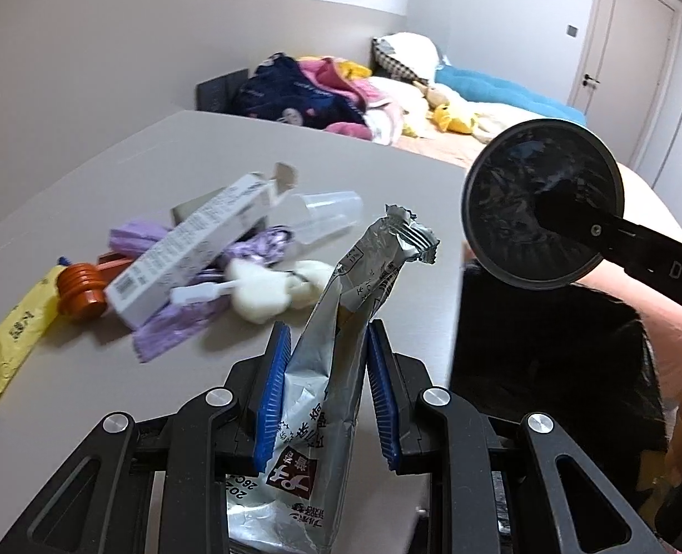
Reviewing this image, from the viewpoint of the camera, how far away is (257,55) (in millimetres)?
665

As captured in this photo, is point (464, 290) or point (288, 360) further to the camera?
point (464, 290)

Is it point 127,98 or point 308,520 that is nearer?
point 308,520

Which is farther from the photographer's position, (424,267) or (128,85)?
(128,85)

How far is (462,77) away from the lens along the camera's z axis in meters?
1.63

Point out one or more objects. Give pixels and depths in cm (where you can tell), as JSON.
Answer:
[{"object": "yellow packet", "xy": [14, 341]}, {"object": "silver snack bag", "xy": [328, 380], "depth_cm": 11.2}, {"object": "grey table", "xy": [267, 160]}, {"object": "white box", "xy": [195, 249], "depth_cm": 21.4}]

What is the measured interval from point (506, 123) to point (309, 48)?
3.244 feet

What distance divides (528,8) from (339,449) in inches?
124.62

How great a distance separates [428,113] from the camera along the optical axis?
147.3 cm

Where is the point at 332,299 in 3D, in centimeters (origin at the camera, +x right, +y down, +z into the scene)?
(-0.3, 0.8, 11.8)

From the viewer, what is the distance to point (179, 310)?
21.9 centimetres

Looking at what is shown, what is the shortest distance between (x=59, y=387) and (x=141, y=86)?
0.46m

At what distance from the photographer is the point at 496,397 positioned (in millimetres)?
510

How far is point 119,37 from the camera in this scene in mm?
318

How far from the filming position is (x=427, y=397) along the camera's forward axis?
0.260 ft

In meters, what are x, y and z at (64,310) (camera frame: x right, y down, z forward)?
(-0.186, 0.026, 0.176)

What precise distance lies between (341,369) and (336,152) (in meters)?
0.37

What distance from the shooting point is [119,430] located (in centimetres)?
6.2
